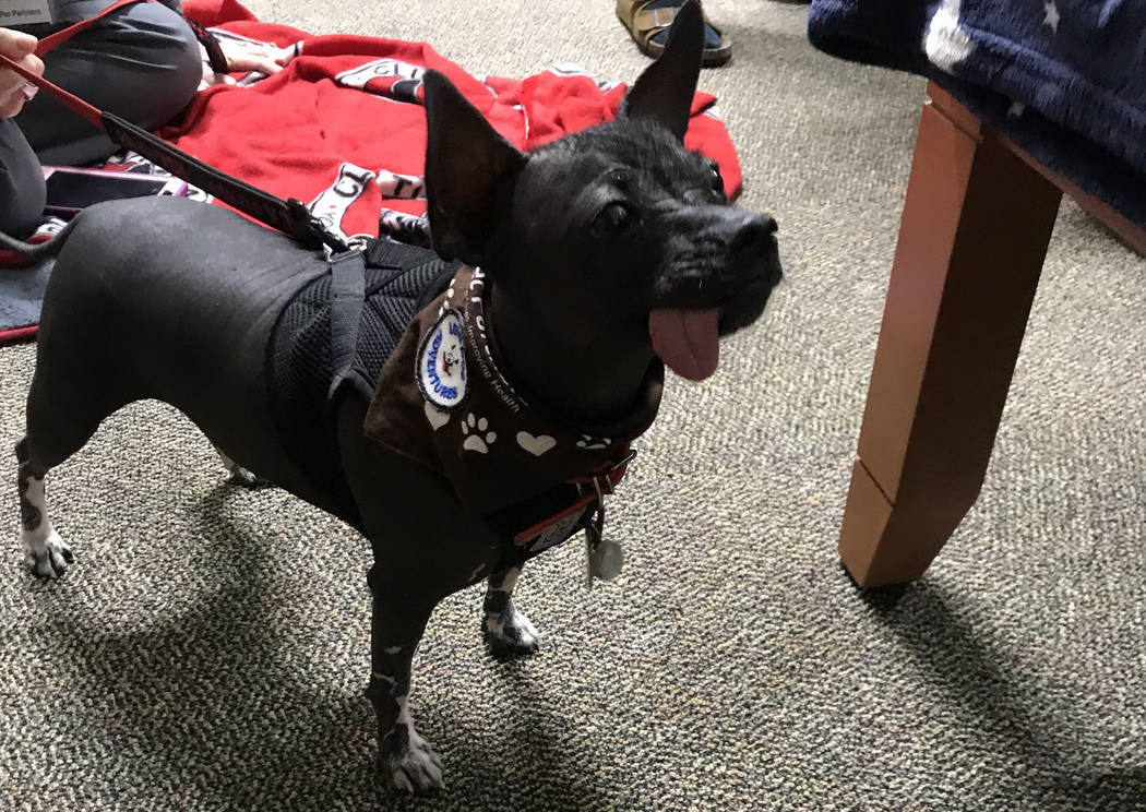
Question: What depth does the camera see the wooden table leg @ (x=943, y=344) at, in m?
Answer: Estimated at 1.010 metres.

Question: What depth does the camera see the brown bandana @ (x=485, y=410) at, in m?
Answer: Estimated at 0.828 metres.

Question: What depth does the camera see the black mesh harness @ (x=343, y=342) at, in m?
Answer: Estimated at 0.891 metres.

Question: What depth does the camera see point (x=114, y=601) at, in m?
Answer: Estimated at 1.156 metres.

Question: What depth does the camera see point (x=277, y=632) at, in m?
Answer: Estimated at 1.132 metres.

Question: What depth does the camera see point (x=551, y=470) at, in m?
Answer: Estimated at 0.843 metres.

